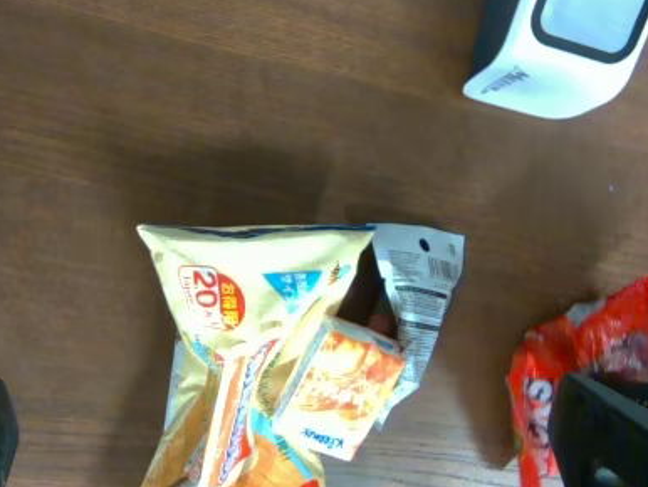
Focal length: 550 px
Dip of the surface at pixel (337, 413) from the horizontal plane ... 18 degrees
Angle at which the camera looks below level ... 74 degrees
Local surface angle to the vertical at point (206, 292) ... 83 degrees
